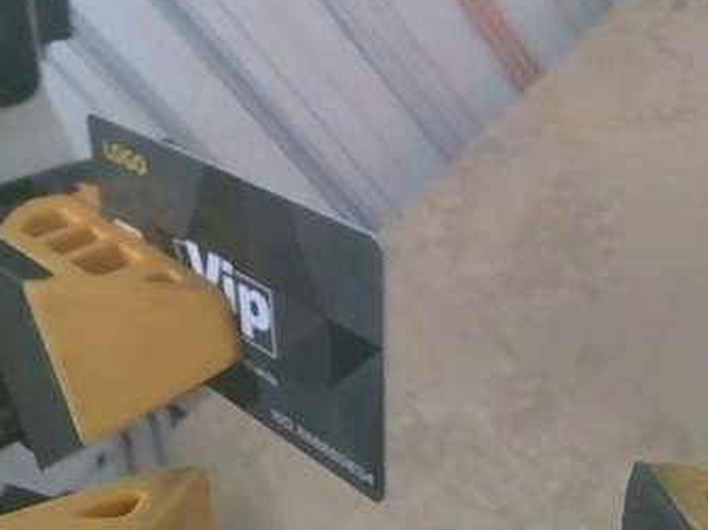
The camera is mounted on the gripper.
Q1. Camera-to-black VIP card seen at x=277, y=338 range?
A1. 156 mm

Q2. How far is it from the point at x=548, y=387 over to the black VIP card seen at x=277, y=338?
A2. 352 mm

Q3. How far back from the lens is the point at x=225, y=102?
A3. 744 mm

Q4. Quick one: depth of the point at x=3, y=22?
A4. 198 mm

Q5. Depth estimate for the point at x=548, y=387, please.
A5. 480 mm

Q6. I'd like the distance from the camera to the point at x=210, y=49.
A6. 727 mm

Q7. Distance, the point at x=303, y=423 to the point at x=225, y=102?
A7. 619 mm

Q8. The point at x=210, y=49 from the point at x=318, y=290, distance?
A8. 627 mm

